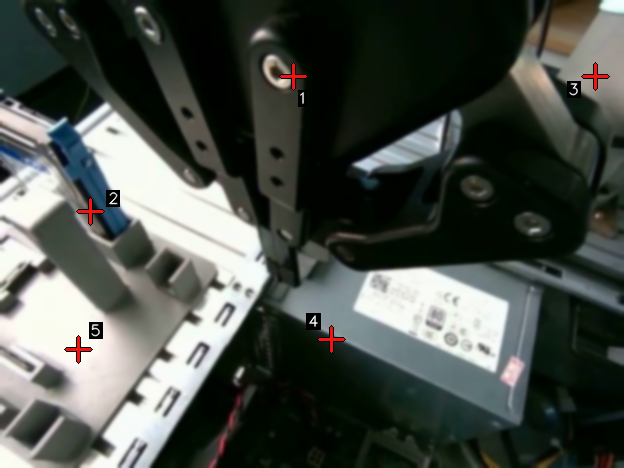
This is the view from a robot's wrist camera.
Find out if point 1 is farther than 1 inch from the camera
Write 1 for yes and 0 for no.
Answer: 1
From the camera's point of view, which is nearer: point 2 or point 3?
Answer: point 2
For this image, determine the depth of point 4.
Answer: 8.0 inches
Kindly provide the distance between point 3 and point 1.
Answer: 17.5 inches
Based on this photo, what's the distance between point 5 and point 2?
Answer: 4.8 inches
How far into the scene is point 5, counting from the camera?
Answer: 13.2 inches
